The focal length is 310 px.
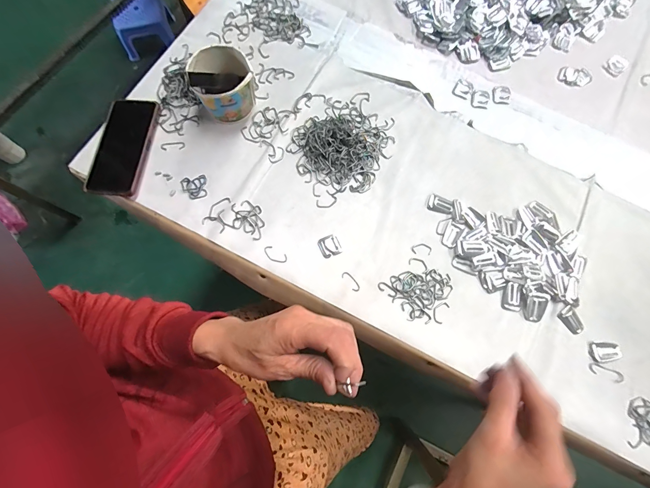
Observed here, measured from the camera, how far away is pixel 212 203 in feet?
1.602

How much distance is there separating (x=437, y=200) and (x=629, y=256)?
30.4 centimetres

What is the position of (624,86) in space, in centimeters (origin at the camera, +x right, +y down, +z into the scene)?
(54.3, -28.6, 55.9)

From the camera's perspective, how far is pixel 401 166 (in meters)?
0.513

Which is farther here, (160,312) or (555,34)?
(555,34)

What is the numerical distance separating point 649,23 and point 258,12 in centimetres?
75.1

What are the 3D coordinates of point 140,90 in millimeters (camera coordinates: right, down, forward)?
(-313, -260, 537)

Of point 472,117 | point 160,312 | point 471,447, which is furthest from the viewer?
point 472,117

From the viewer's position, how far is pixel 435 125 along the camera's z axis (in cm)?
53.9

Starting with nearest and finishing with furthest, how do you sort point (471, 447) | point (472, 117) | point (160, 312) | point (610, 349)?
point (471, 447)
point (160, 312)
point (610, 349)
point (472, 117)

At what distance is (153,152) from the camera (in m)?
0.509

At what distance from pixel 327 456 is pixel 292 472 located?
0.088 meters

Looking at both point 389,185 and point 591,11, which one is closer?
point 389,185

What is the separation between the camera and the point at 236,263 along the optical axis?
0.473m

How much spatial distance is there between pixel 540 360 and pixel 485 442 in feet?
0.886

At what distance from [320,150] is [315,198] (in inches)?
3.03

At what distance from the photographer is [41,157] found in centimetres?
128.9

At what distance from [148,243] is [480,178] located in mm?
1162

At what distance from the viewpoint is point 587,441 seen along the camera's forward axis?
41.4 centimetres

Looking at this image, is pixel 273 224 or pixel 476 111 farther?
pixel 476 111

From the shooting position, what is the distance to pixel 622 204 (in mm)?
501

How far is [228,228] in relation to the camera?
1.561 feet

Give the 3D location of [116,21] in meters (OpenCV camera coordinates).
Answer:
(-0.846, -0.903, 1.291)
